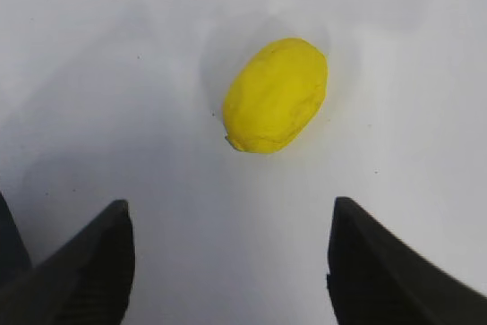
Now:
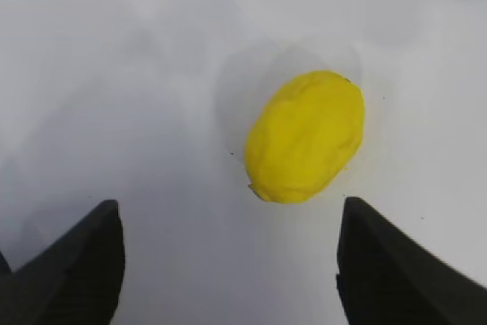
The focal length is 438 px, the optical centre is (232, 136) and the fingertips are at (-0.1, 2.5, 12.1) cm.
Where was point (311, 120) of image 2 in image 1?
[280, 77]
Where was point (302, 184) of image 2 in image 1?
[270, 133]
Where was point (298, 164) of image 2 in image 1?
[268, 113]
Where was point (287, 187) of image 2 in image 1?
[257, 135]
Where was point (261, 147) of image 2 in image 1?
[236, 100]
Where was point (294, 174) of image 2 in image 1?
[263, 123]
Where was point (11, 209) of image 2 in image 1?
[13, 158]
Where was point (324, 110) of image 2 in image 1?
[292, 69]
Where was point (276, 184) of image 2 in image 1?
[247, 133]
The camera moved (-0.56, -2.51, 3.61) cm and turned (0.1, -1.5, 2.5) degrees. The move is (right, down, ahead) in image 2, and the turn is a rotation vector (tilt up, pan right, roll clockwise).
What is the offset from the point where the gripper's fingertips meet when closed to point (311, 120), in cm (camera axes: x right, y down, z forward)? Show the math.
Same point in image 1: (280, 77)
Lens distortion: small
Corrected for the turn = (280, 77) rotated by (-0.1, 1.5, -2.5) degrees = (289, 75)
Disparity in y = 75 - 120 = -45 px
Pixels from centre = 75 - 136 = -61 px
Depth = (focal length * move down - pixels from centre * move ahead) / disparity = (438 * (-2.51) - (-61) * 3.61) / (-45) = (-1099.38 - (-220.21)) / (-45) = -879.17 / (-45) = 19.5 cm
Right of the camera = (x - centre x) * depth / focal length = (311 - 232) * 19.5 / 438 = 3.5 cm
Down from the camera = (y - centre y) * depth / focal length = (120 - 136) * 19.5 / 438 = -0.7 cm
From the fingertips = (right, down, depth) - fingertips = (3.5, -0.7, 19.5) - (-0.1, 2.5, 12.1) = (3.6, -3.2, 7.4) cm
Would the fingertips close on that exact spot? no
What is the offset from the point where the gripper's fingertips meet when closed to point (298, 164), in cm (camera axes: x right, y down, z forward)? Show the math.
Same point in image 1: (268, 113)
Lens distortion: small
Corrected for the turn = (268, 113) rotated by (-0.1, 1.5, -2.5) degrees = (279, 112)
Disparity in y = 112 - 164 = -52 px
Pixels from centre = 112 - 136 = -24 px
Depth = (focal length * move down - pixels from centre * move ahead) / disparity = (438 * (-2.51) - (-24) * 3.61) / (-52) = (-1099.38 - (-86.64)) / (-52) = -1012.74 / (-52) = 19.5 cm
Right of the camera = (x - centre x) * depth / focal length = (298 - 232) * 19.5 / 438 = 2.9 cm
Down from the camera = (y - centre y) * depth / focal length = (164 - 136) * 19.5 / 438 = 1.2 cm
From the fingertips = (right, down, depth) - fingertips = (2.9, 1.2, 19.5) - (-0.1, 2.5, 12.1) = (3.0, -1.3, 7.4) cm
Would the fingertips close on that exact spot? no
